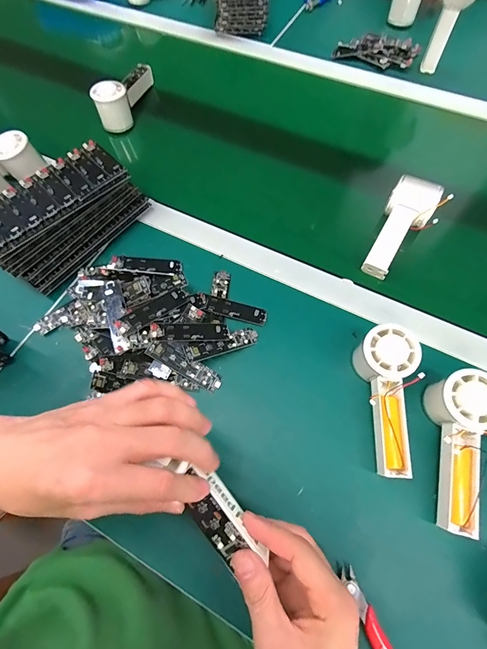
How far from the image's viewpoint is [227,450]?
41.6 cm

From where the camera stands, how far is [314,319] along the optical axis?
1.422 feet

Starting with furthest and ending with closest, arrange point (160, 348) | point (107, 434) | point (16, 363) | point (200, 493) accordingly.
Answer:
point (16, 363), point (160, 348), point (200, 493), point (107, 434)

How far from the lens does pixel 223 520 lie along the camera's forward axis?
252 mm

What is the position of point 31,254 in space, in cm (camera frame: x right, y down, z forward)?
(-27.1, -9.0, 43.4)

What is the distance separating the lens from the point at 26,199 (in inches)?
17.76

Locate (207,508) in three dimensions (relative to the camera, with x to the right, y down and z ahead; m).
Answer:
(-0.027, 0.137, 0.252)

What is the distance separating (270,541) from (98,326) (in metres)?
0.289

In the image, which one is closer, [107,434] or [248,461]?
[107,434]

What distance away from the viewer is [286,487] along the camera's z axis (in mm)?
399

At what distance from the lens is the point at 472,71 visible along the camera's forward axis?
79.5 centimetres

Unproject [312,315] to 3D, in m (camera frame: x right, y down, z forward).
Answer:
(0.089, -0.012, 0.434)

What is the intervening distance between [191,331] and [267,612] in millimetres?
267

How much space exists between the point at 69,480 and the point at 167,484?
2.21 inches

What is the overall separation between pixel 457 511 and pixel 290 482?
167mm

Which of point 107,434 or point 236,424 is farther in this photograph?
point 236,424

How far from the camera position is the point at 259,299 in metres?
0.447

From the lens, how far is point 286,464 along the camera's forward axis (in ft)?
1.341

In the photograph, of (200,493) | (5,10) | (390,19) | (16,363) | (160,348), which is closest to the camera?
(200,493)

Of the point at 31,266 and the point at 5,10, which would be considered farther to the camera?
the point at 5,10

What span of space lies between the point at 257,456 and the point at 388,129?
3.151ft

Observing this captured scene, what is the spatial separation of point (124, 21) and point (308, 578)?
1.141 meters

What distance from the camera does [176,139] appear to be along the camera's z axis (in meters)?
0.738
